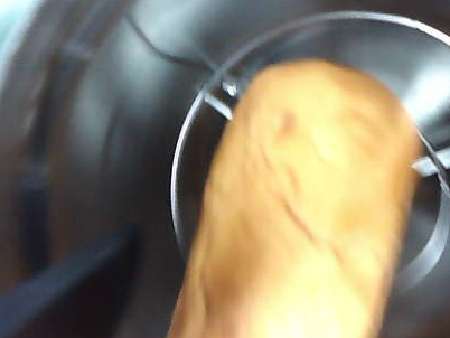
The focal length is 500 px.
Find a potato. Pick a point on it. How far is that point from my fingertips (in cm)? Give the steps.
Where the fingertips would meet: pixel (304, 237), depth ≈ 12.3 cm
Potato: pixel (309, 189), depth ≈ 10.3 cm
Ahead = object depth - fingertip depth = 10.3 - 12.3 = -2.0 cm
Right of the fingertips ≈ 0.1 cm
Down from the fingertips ≈ -1.5 cm
Distance = √(ahead² + right² + down²) = √((-2.0)² + 0.1² + (-1.5)²) = 2.5 cm
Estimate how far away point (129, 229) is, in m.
0.118
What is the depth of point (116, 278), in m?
0.110
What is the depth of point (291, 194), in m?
0.102
